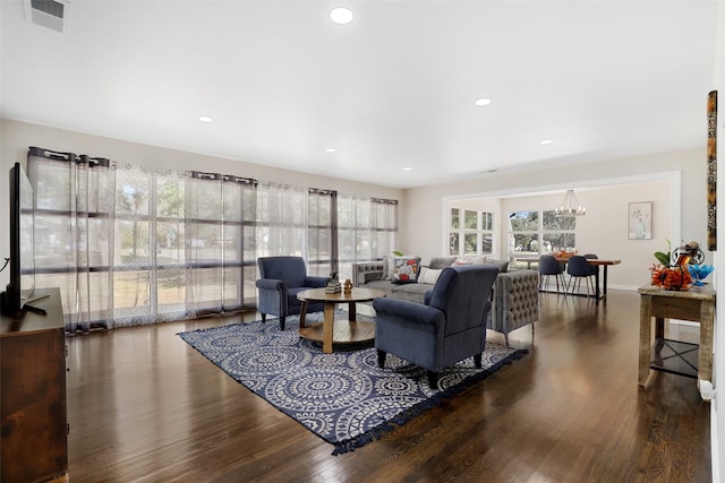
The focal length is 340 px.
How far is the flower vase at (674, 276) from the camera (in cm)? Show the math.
Edge pixels: (651, 277), (691, 278)
Real size ≈ 30.8 cm
Size in pixels = √((691 − 651)² + (278 − 277)²) = 40 px
Depth = focal length × real size ÷ size in pixels = 340 × 30.8 ÷ 40 = 261.8 cm
